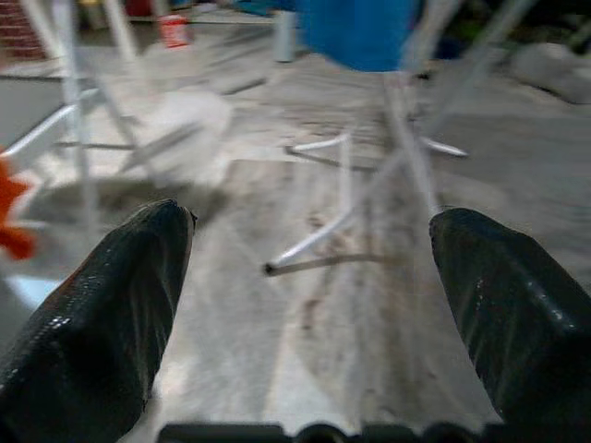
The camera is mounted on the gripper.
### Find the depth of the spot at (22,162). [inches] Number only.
26.7

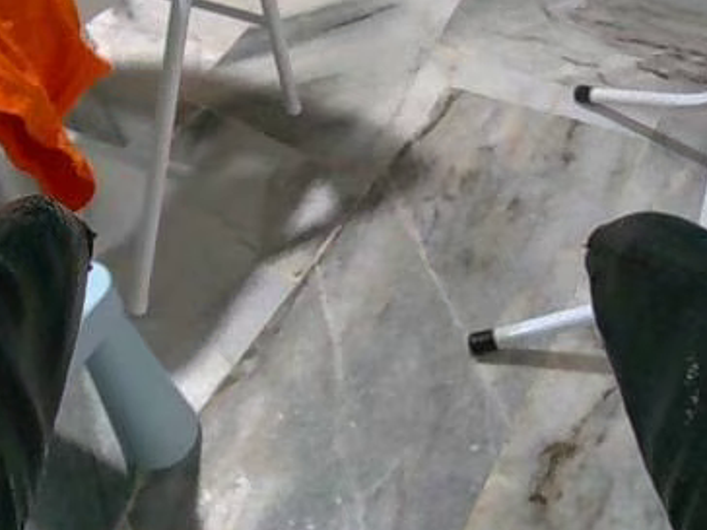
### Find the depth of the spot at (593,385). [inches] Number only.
35.8

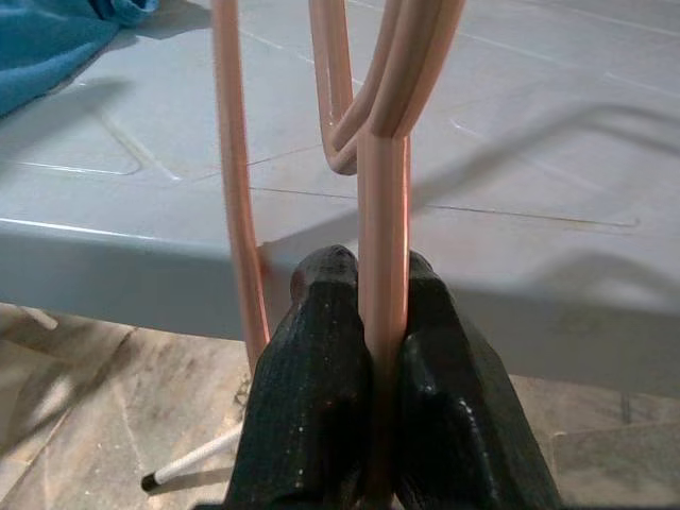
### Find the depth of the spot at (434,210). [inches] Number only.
5.5

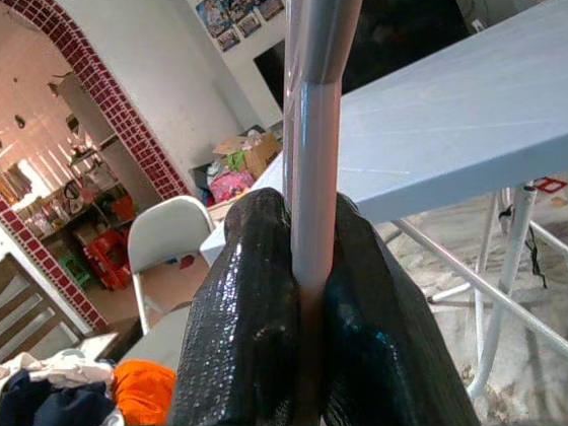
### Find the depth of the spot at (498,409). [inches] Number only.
39.7

